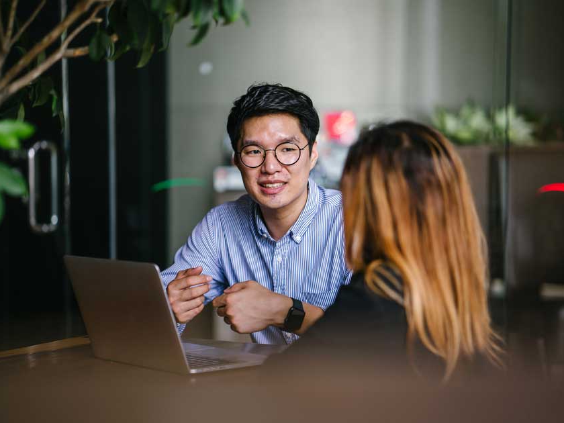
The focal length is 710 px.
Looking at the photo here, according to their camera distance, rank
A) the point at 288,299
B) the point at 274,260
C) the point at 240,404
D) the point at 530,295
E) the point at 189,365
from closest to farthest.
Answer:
the point at 240,404
the point at 189,365
the point at 288,299
the point at 274,260
the point at 530,295

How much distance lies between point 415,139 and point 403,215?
12 cm

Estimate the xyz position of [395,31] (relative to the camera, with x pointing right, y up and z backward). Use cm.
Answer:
(63, 100, -394)

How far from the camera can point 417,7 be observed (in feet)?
13.1

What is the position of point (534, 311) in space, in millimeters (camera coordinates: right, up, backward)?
(1246, -491, -3482)

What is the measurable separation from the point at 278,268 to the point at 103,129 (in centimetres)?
248

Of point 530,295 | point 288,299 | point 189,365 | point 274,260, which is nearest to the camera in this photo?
point 189,365

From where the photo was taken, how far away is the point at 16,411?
3.55ft

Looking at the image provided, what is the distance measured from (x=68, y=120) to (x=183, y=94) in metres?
0.70

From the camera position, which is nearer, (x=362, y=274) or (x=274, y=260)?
(x=362, y=274)

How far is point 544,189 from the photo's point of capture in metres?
3.48

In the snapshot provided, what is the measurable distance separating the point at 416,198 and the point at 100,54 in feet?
1.95

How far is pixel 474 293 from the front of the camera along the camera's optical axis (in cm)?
113

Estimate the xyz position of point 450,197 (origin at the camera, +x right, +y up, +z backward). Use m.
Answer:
(0.27, 0.02, -1.12)

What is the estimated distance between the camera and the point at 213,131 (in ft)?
13.1

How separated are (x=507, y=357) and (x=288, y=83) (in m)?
2.87

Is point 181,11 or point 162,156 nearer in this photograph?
point 181,11

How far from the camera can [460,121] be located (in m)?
3.88

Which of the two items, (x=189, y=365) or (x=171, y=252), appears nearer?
(x=189, y=365)

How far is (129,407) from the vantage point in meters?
1.08

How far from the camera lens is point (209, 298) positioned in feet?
6.86

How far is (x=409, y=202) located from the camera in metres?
1.10

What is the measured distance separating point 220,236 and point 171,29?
812 mm
